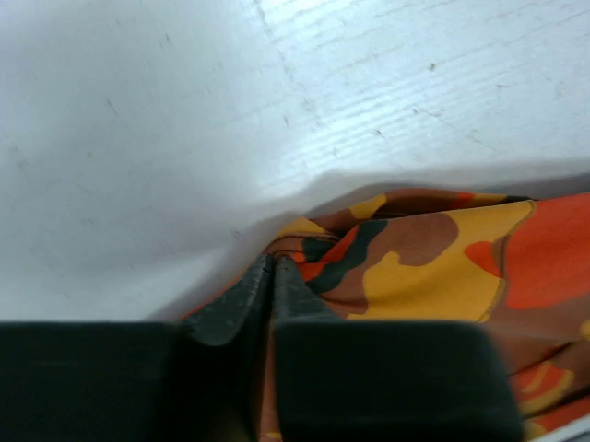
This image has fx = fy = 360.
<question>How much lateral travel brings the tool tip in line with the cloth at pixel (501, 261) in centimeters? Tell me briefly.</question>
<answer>11.4 cm to the right, roughly.</answer>
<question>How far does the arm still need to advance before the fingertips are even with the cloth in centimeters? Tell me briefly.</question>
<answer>The cloth: 2.1 cm.</answer>
